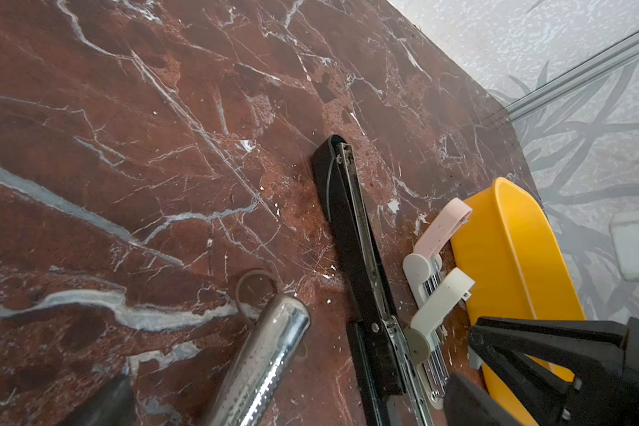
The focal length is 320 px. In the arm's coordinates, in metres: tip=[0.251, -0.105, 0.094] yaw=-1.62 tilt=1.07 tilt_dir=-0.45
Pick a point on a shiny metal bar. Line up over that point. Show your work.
Shiny metal bar: pixel (257, 370)
Where the gripper would land: (181, 392)
Gap right in the picture ≈ 0.024 m
Gap up in the picture ≈ 0.008 m
Picture right, in the arm's axes = (cos(yaw), sin(yaw)) = (cos(-1.62), sin(-1.62)) = (-0.049, -0.999)
Picture up, in the arm's axes = (-sin(yaw), cos(yaw)) = (0.999, -0.049)
Move = gap right × picture right + gap up × picture up = 0.024 × (-0.049, -0.999) + 0.008 × (0.999, -0.049) = (0.007, -0.024) m
Target = tip + move = (0.251, -0.105) + (0.007, -0.024) = (0.258, -0.129) m
Length of the move = √(0.007² + (-0.024)²) = 0.025 m
Lined up before the move (within 0.02 m)? 0.025 ≥ 0.02, so no
